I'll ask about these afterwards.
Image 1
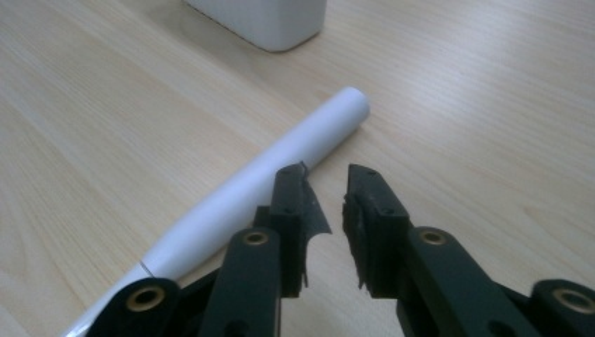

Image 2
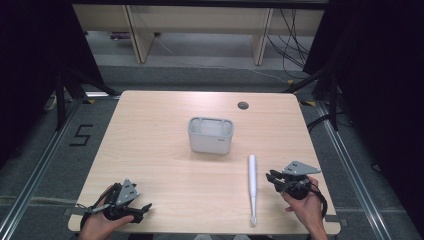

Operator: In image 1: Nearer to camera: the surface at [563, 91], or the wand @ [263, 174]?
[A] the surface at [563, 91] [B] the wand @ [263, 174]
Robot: B
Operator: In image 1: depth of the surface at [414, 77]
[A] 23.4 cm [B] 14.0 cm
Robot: A
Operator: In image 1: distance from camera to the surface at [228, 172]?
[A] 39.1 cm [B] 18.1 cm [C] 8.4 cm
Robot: B
